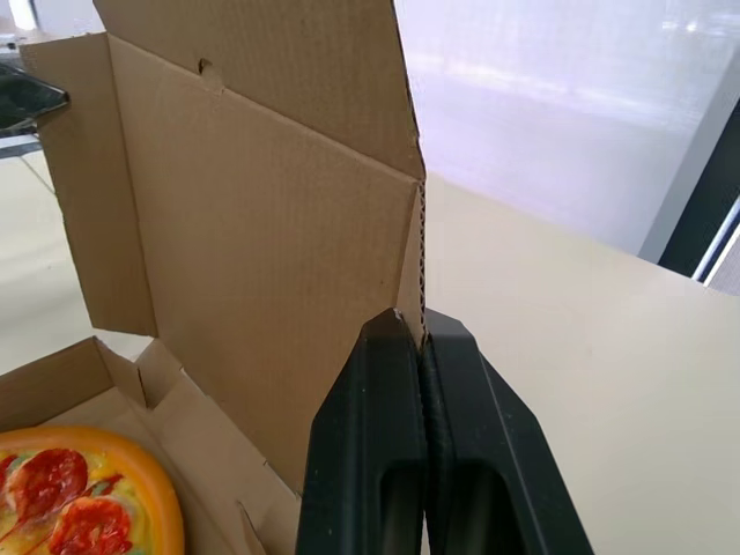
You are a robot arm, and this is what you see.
Depth comparison between the point at (444, 392) and the point at (194, 519): which is farther?
[A] the point at (194, 519) [B] the point at (444, 392)
A
What's the camera's distance to the point at (73, 382)?
[A] 6.0 inches [B] 10.7 inches
B
Find the distance between the point at (58, 531) and the camera.
[A] 8.1 inches [B] 11.9 inches
A
How much more depth does the point at (142, 58) have than the point at (338, 263)?
[A] 2.0 inches [B] 4.4 inches [C] 9.3 inches [D] 19.8 inches
A
Let me check the distance from the point at (338, 263) to the point at (142, 58).
[A] 5.2 inches [B] 2.8 inches
A
How far away from the viewer does the point at (108, 369) sit?
[A] 18.4 inches [B] 11.0 inches
B
